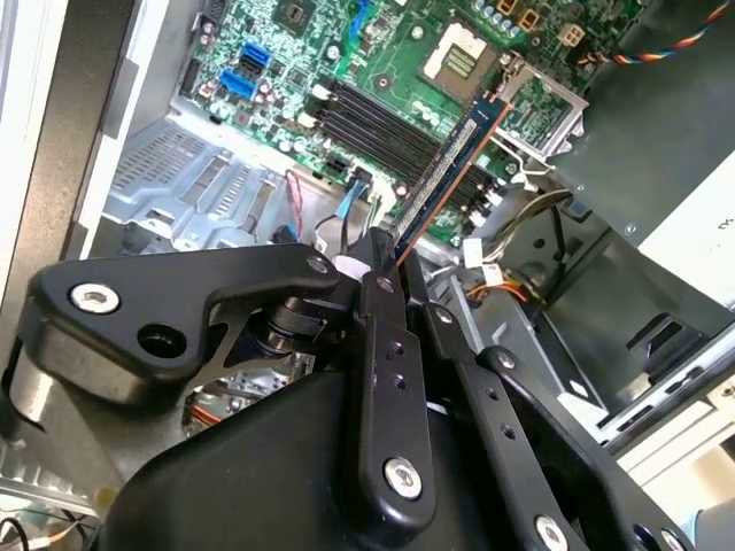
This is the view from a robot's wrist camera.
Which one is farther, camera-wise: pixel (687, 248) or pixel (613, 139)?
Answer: pixel (613, 139)
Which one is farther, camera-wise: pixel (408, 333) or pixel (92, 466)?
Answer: pixel (408, 333)
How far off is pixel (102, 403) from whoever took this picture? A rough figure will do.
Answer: around 66 mm
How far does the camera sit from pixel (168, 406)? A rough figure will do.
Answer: around 69 mm
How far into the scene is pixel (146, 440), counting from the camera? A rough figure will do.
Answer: around 66 mm
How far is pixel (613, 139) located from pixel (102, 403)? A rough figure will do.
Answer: around 306 mm
